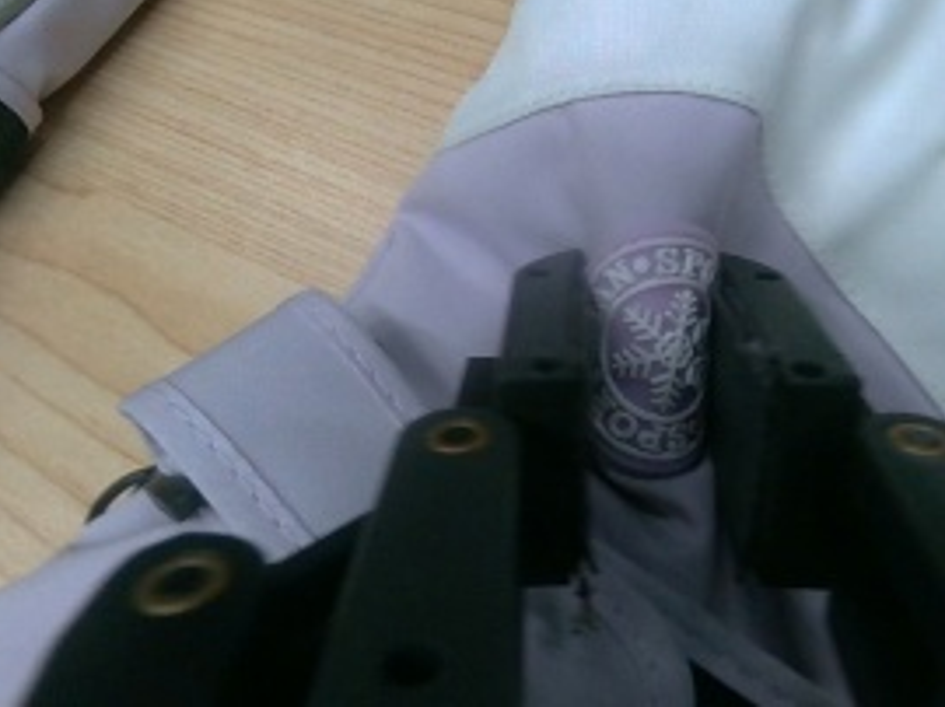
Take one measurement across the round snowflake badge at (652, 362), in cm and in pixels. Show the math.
Actual size ≈ 2.9 cm
Edges: (652, 239), (652, 477)
Size in the image = 477 − 239 = 238 px
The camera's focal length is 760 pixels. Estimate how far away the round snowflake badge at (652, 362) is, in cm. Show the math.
Distance = focal length × actual size ÷ size in the image = 760 × 2.9 ÷ 238 = 9.3 cm
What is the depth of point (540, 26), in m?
0.113
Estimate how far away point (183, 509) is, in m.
0.085
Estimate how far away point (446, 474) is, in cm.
6.5
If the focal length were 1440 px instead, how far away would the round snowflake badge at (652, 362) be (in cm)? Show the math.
Distance = focal length × actual size ÷ size in the image = 1440 × 2.9 ÷ 238 = 17.5 cm
